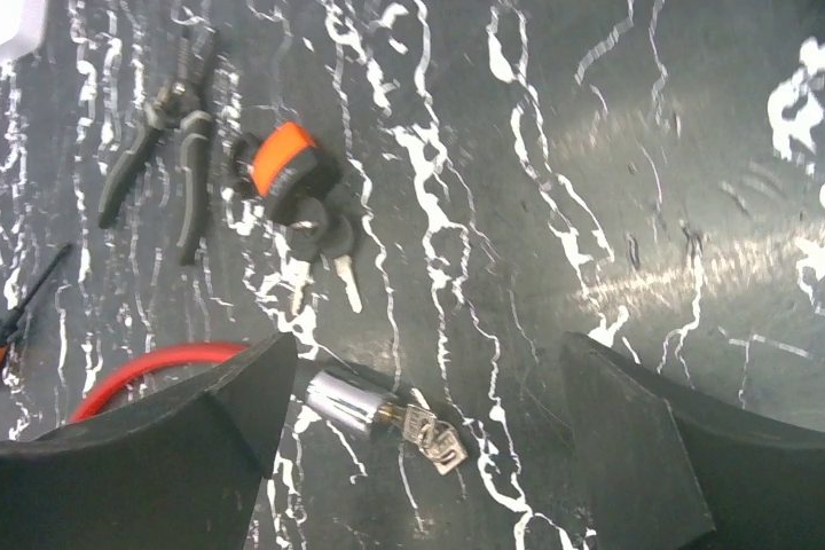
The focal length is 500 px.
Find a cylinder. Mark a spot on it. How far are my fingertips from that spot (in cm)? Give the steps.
Where the fingertips would meet: pixel (407, 339), depth ≈ 14.9 cm
Cylinder: pixel (343, 398), depth ≈ 23.2 cm
Ahead = object depth - fingertip depth = 23.2 - 14.9 = 8.3 cm
Right of the fingertips ≈ -3.5 cm
Down from the fingertips ≈ 3.7 cm
Straight-line distance = √(ahead² + right² + down²) = √(8.3² + (-3.5)² + 3.7²) = 9.7 cm
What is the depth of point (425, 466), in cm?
23.4
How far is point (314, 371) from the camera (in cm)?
26.4
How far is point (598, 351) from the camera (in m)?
0.121
